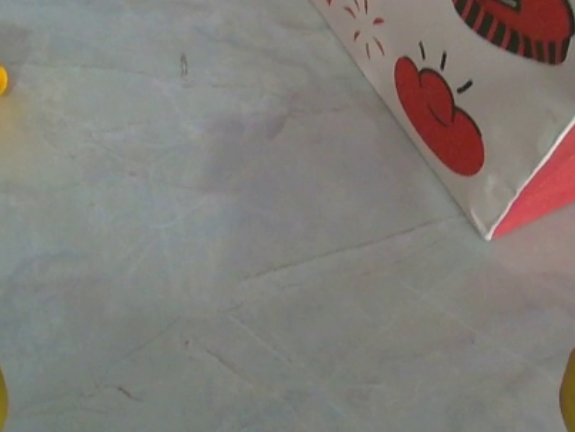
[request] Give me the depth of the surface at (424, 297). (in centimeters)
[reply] 15.0
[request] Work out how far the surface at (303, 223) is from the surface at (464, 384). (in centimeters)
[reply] 5.8
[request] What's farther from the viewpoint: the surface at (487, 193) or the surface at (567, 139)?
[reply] surface at (487, 193)
